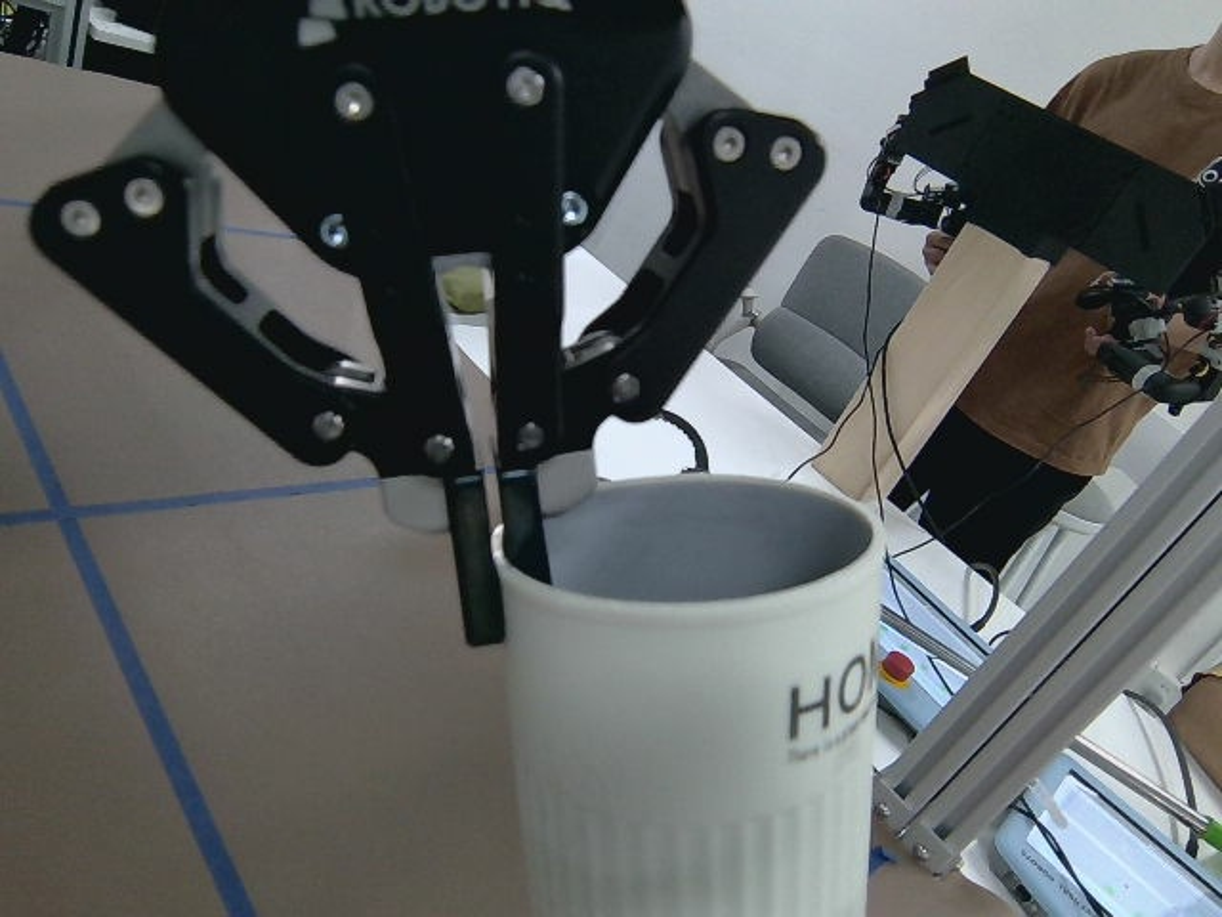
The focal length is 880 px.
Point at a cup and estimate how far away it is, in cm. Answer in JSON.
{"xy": [694, 650], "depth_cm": 14.8}
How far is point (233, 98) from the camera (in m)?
0.140
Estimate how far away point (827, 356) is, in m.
2.356
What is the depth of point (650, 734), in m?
0.163
